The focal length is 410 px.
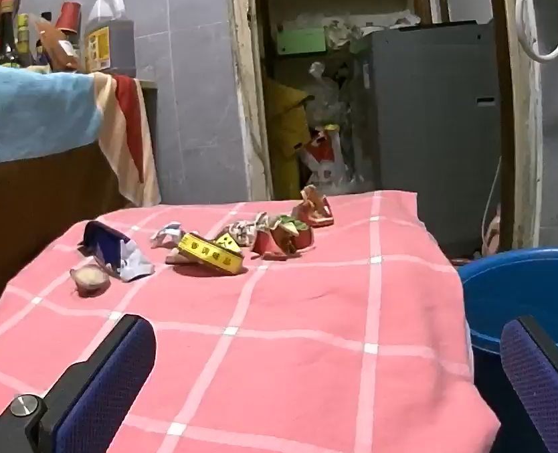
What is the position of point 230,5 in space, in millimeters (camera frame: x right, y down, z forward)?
(-127, -521, 878)

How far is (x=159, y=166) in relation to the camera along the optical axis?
1003mm

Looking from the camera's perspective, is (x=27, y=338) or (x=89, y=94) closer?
(x=27, y=338)

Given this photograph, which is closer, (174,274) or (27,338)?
(27,338)

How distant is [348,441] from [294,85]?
1942mm

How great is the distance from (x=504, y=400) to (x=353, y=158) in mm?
1571

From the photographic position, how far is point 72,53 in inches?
32.44

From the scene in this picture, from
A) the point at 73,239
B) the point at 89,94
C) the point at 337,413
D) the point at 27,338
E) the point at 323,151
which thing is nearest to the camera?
the point at 337,413

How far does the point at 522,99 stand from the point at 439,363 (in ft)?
3.00

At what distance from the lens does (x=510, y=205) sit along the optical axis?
1024 millimetres

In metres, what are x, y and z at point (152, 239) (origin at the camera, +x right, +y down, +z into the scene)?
(-0.159, 0.017, 0.501)

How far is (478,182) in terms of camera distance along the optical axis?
4.316 ft

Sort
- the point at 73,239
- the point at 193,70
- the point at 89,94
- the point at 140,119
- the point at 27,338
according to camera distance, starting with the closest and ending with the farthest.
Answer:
1. the point at 27,338
2. the point at 73,239
3. the point at 89,94
4. the point at 140,119
5. the point at 193,70

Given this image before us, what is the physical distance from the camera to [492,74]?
1.21 m

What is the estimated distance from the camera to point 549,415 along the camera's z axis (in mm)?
73

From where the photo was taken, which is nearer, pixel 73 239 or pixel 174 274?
pixel 174 274

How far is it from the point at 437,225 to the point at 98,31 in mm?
1212

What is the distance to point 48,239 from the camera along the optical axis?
1.758ft

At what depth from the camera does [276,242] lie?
0.41 metres

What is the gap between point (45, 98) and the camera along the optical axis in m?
0.49

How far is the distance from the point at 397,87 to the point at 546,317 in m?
0.94

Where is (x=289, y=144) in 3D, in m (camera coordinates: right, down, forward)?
(0.045, -0.379, 1.878)

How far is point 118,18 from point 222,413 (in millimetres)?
840
